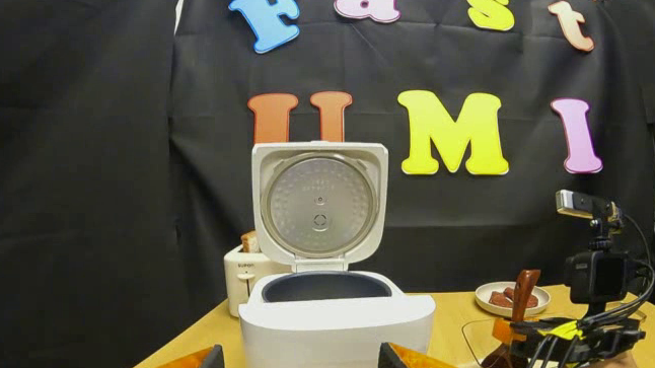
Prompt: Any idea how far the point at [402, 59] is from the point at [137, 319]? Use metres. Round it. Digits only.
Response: 1.22

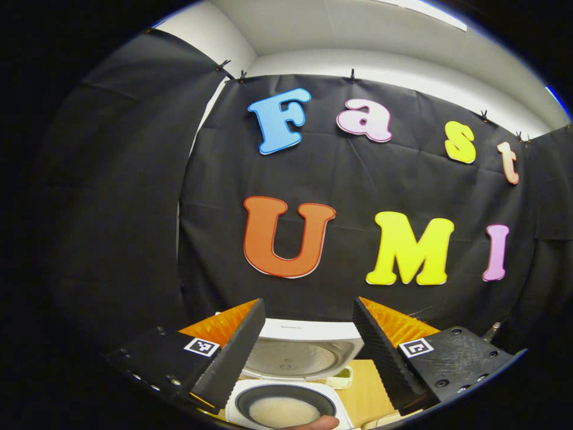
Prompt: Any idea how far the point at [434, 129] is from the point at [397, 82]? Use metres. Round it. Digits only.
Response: 0.36

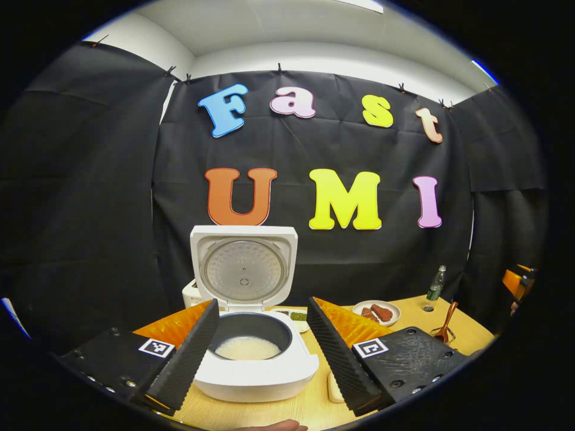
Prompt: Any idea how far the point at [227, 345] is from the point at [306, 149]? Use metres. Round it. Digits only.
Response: 0.87

